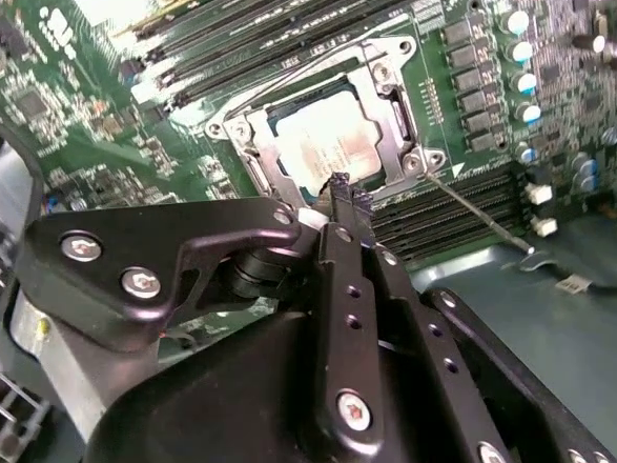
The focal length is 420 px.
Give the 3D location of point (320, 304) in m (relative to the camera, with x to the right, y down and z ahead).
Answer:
(0.002, 0.015, 0.085)

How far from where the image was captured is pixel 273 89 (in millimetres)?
188

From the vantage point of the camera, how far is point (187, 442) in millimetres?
54

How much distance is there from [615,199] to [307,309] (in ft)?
0.683

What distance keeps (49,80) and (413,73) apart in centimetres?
16.5

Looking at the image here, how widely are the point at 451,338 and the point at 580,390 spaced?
0.337ft

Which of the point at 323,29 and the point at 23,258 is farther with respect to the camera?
the point at 323,29

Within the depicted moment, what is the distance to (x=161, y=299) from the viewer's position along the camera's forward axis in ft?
0.230

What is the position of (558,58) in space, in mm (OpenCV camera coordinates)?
(111, -77, 183)

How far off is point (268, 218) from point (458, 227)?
0.150m

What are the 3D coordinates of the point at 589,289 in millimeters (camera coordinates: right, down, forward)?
(129, 27, 189)

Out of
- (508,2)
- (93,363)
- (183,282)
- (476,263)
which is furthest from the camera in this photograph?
(476,263)

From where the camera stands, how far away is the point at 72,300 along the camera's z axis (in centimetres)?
6.6

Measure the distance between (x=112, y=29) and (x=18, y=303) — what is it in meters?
0.148

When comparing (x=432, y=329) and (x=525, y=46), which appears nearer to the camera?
(x=432, y=329)

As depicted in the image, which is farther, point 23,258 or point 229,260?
point 229,260

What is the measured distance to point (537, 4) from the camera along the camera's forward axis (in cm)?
17.3

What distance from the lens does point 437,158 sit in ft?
0.684

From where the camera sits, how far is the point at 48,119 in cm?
19.8

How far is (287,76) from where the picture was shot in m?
0.186

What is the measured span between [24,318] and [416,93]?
0.569ft

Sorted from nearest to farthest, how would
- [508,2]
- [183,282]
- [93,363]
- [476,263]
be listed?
[93,363], [183,282], [508,2], [476,263]

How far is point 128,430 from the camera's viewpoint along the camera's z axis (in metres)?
0.052
